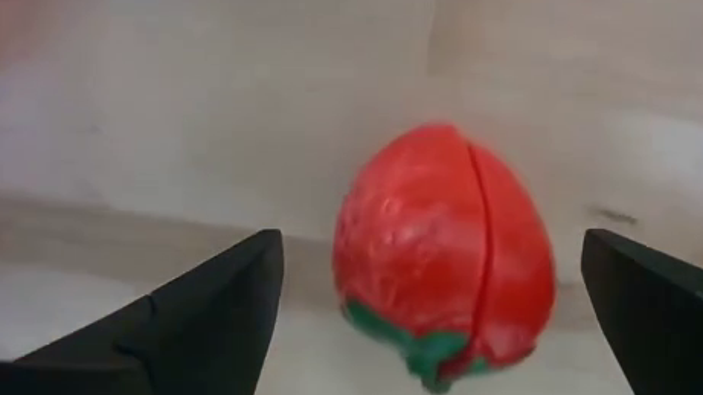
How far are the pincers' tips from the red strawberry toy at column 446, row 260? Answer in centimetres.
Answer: The gap between the jaw tips and the red strawberry toy at column 446, row 260 is about 2.6 cm.
